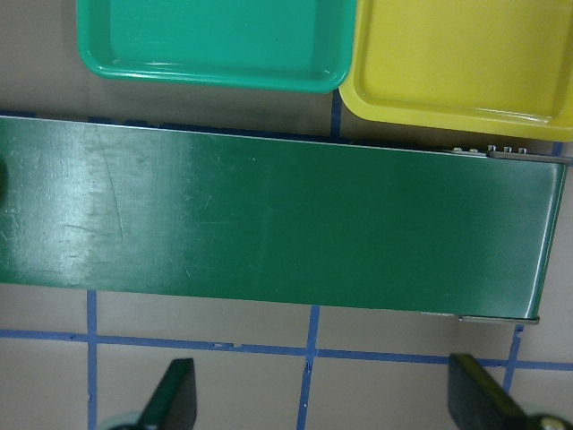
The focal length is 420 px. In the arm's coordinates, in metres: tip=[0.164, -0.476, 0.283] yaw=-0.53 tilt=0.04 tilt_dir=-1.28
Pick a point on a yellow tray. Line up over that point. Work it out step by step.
Yellow tray: at (484, 66)
Going straight down, the gripper lands at: (295, 246)
Offset right in the image ≈ 0.195 m
Offset up in the image ≈ 0.164 m
Image right, in the arm's axes = (cos(yaw), sin(yaw)) = (cos(-0.53), sin(-0.53)) = (0.863, -0.506)
Image up, in the arm's axes = (-sin(yaw), cos(yaw)) = (0.506, 0.863)
Move = offset right × image right + offset up × image up = 0.195 × (0.863, -0.506) + 0.164 × (0.506, 0.863) = (0.251, 0.043) m
Goal = tip + move = (0.164, -0.476) + (0.251, 0.043) = (0.415, -0.433) m
Distance to move = √(0.251² + 0.043²) = 0.255 m
Lined up before moving (within 0.02 m)? 0.255 ≥ 0.02, so no
